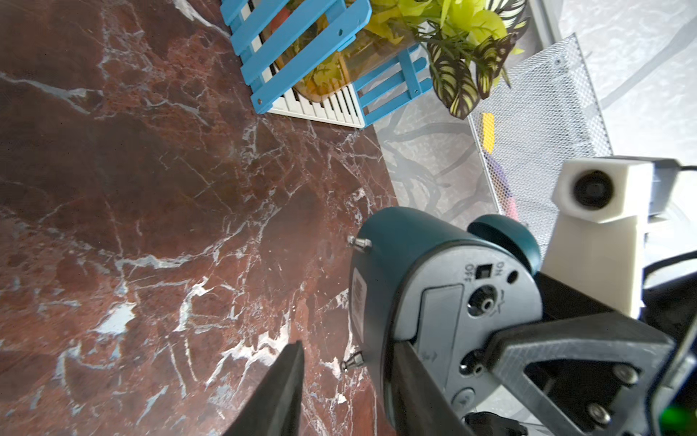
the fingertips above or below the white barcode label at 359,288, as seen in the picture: below
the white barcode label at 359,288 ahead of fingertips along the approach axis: 0.028 m
